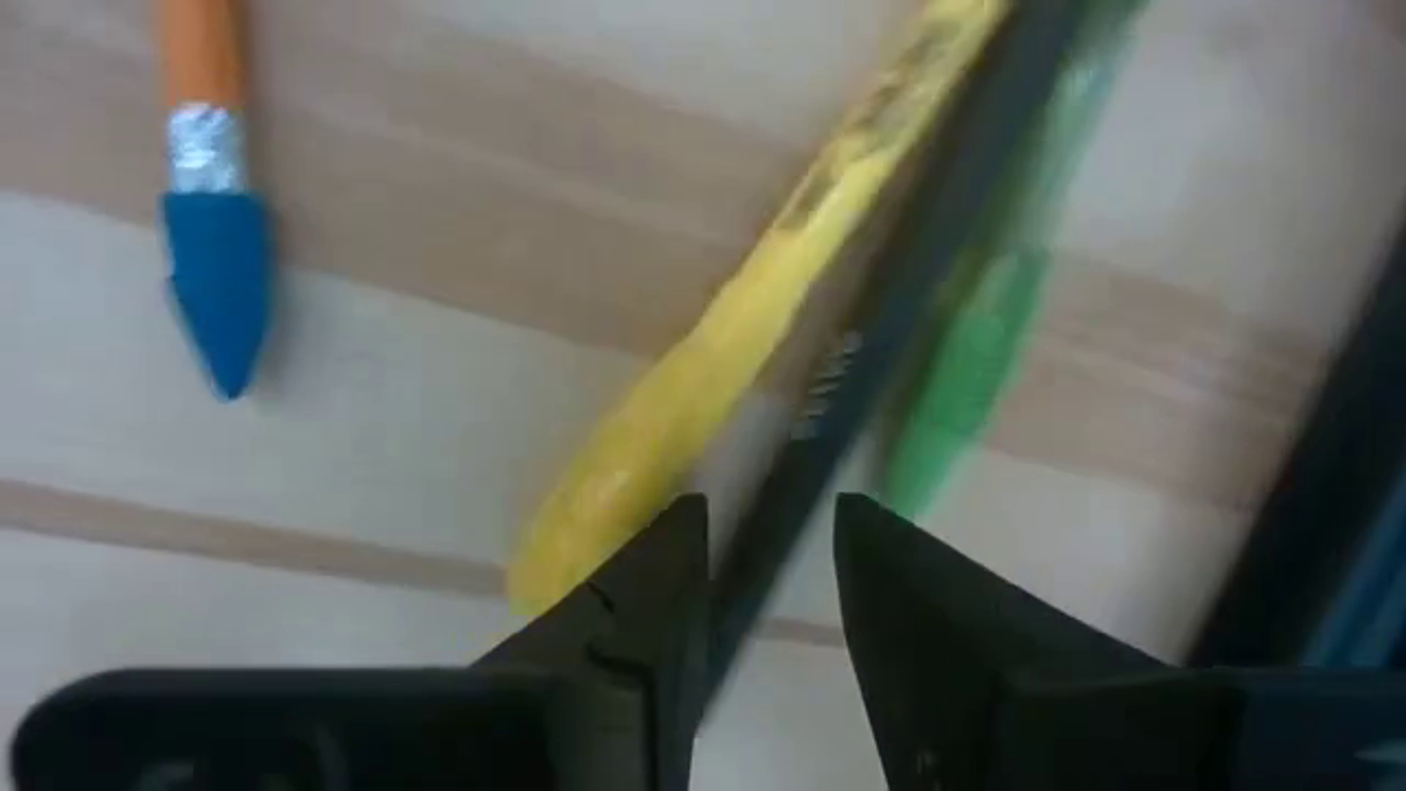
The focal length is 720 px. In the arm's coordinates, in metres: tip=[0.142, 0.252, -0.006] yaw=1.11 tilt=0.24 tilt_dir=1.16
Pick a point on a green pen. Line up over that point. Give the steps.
Green pen: at (989, 297)
Where the gripper would land: (767, 511)
Error right in the image ≈ 0.036 m
Error up in the image ≈ 0.031 m
Image right, in the arm's axes = (cos(yaw), sin(yaw)) = (cos(1.11), sin(1.11)) = (0.445, 0.896)
Image up, in the arm's axes = (-sin(yaw), cos(yaw)) = (-0.896, 0.445)
Move = error right · image right + error up · image up = 0.036 · (0.445, 0.896) + 0.031 · (-0.896, 0.445) = (-0.012, 0.046) m
Target = tip + move = (0.142, 0.252) + (-0.012, 0.046) = (0.130, 0.298) m
Length of the move = √((-0.012)² + 0.046²) = 0.048 m
Already lined up (within 0.02 m)? 0.048 ≥ 0.02, so no
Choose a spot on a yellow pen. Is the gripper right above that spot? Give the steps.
Yellow pen: at (651, 438)
Where the gripper would land: (767, 511)
Error right in the image ≈ -0.019 m
Error up in the image ≈ 0.015 m
Image right, in the arm's axes = (cos(yaw), sin(yaw)) = (cos(1.11), sin(1.11)) = (0.445, 0.896)
Image up, in the arm's axes = (-sin(yaw), cos(yaw)) = (-0.896, 0.445)
Move = error right · image right + error up · image up = -0.019 · (0.445, 0.896) + 0.015 · (-0.896, 0.445) = (-0.022, -0.010) m
Target = tip + move = (0.142, 0.252) + (-0.022, -0.010) = (0.120, 0.242) m
Length of the move = √((-0.022)² + (-0.010)²) = 0.024 m
Lined up (within 0.02 m)? 0.024 ≥ 0.02, so no
